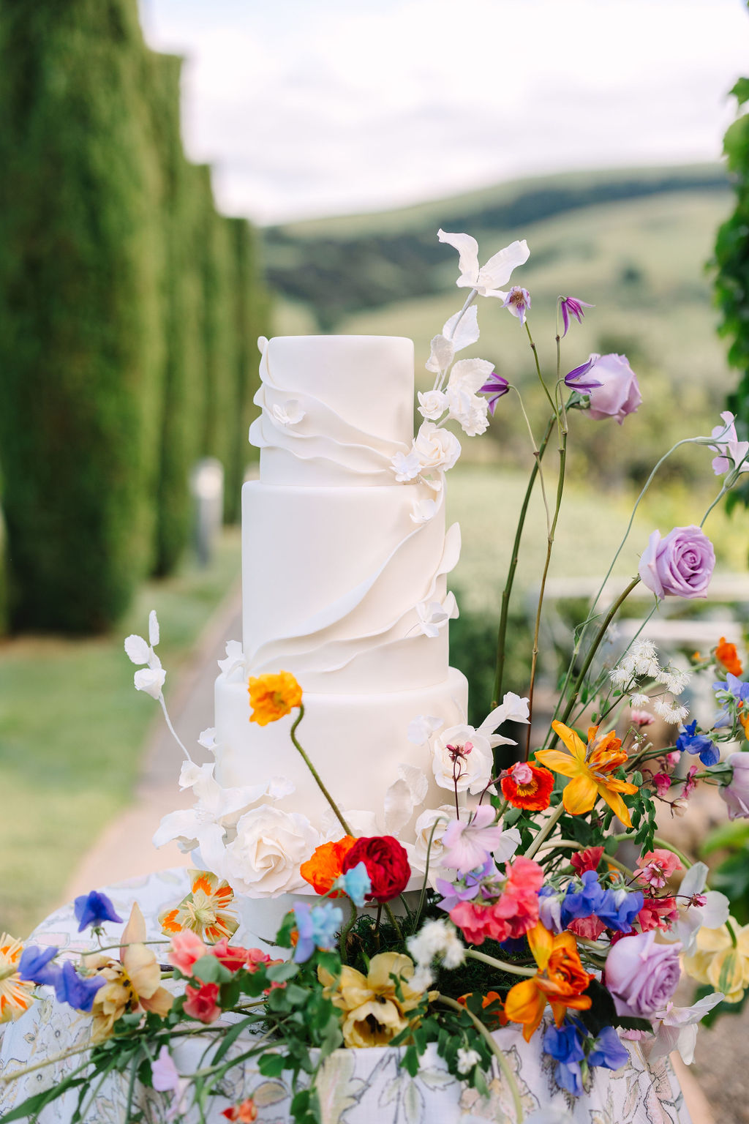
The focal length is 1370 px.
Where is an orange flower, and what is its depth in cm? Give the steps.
Position in the image: (549, 981)
Edge pixels: (526, 1041), (570, 932)
Apparent span = sqrt((570 - 526)^2 + (1041 - 932)^2) = 118 px
Actual span ≈ 9.7 cm
Distance from the camera = focal length * actual span / apparent span = 1370 * 9.7 / 118 = 112.6 cm
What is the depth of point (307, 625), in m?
1.351
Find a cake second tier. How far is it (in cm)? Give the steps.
Position in the image: (346, 585)
Edge pixels: (243, 492), (445, 675)
Apparent span = sqrt((445 - 243)^2 + (675 - 492)^2) = 273 px
Actual span ≈ 27.2 cm
Distance from the camera = focal length * actual span / apparent span = 1370 * 27.2 / 273 = 136.5 cm
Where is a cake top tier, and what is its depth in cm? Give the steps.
Position in the image: (333, 409)
Edge pixels: (260, 456), (412, 356)
Apparent span = sqrt((412 - 260)^2 + (456 - 356)^2) = 182 px
Actual span ≈ 18.3 cm
Distance from the camera = focal length * actual span / apparent span = 1370 * 18.3 / 182 = 137.8 cm
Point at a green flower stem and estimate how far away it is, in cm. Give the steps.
Position in the image: (543, 583)
Edge pixels: (524, 759), (564, 428)
Apparent span = sqrt((564 - 524)^2 + (759 - 428)^2) = 333 px
Actual span ≈ 31.6 cm
Distance from the camera = focal length * actual span / apparent span = 1370 * 31.6 / 333 = 130.0 cm
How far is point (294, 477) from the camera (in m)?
1.392
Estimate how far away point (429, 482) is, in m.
1.389
